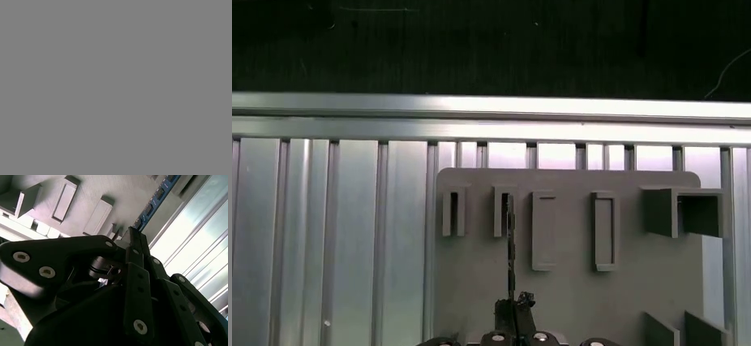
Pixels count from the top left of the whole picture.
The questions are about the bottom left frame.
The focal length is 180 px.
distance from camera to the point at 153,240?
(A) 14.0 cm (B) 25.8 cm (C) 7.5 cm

(B) 25.8 cm

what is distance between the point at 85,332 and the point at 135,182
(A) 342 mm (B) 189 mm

(B) 189 mm

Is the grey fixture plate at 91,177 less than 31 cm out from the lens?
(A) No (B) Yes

(B) Yes

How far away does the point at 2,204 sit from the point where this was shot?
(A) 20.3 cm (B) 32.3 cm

(A) 20.3 cm

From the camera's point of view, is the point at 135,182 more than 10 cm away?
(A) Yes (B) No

(A) Yes

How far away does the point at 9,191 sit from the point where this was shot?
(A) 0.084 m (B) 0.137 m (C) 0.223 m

(C) 0.223 m

